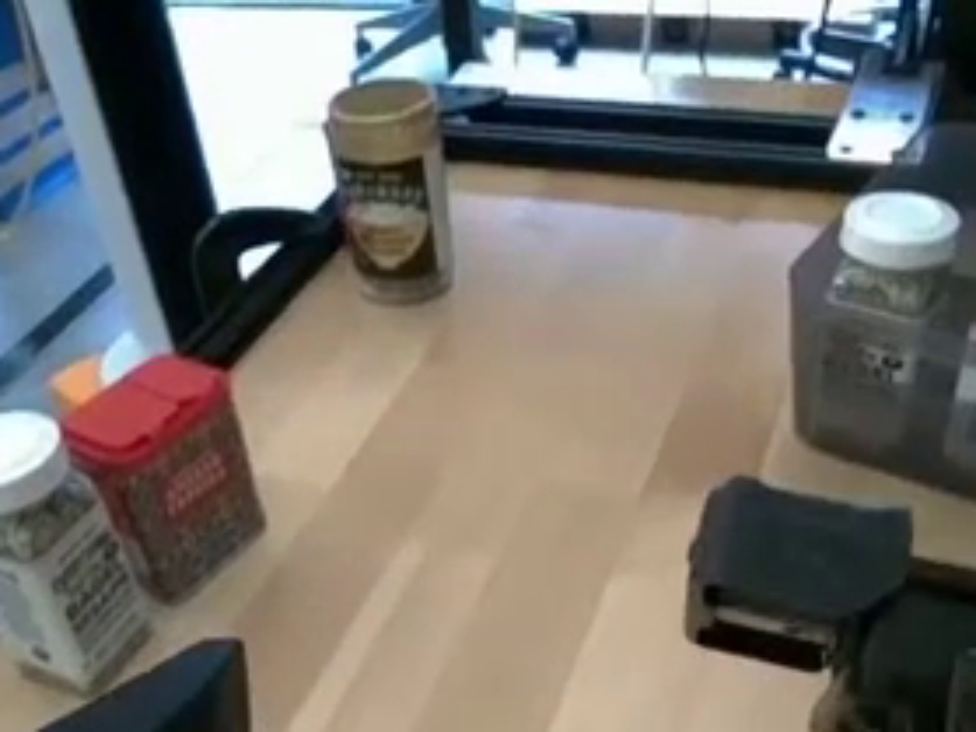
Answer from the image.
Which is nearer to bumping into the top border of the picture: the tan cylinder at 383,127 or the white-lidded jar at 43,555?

The tan cylinder

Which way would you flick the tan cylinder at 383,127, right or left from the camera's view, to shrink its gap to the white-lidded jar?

Left

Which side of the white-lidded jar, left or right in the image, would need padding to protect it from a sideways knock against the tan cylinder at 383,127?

Right

